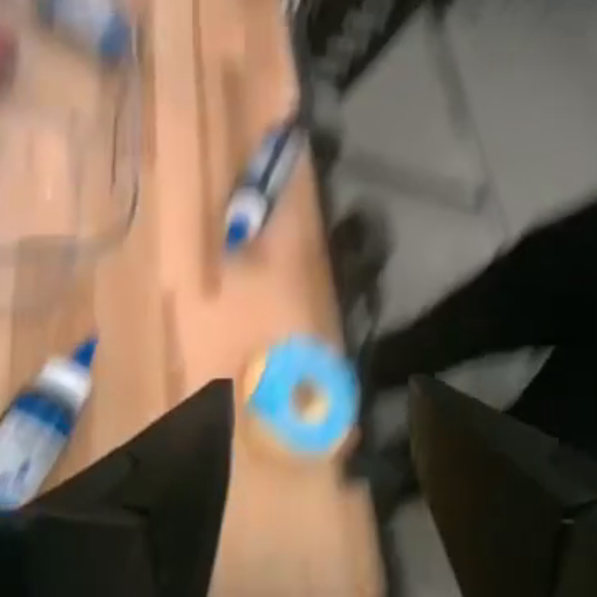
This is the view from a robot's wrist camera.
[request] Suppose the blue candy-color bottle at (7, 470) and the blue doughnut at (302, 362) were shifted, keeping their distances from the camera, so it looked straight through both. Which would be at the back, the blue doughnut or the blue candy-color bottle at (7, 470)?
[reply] The blue doughnut.
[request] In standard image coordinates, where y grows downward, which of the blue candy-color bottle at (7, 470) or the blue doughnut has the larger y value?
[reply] The blue candy-color bottle.
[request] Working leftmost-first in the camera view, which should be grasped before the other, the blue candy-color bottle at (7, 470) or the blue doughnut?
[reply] The blue candy-color bottle.
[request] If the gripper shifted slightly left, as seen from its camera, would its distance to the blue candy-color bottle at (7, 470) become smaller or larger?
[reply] Smaller.
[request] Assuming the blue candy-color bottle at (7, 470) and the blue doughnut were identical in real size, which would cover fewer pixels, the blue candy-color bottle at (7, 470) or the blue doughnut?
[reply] The blue doughnut.
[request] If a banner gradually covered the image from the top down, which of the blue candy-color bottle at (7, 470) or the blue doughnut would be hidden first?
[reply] The blue doughnut.
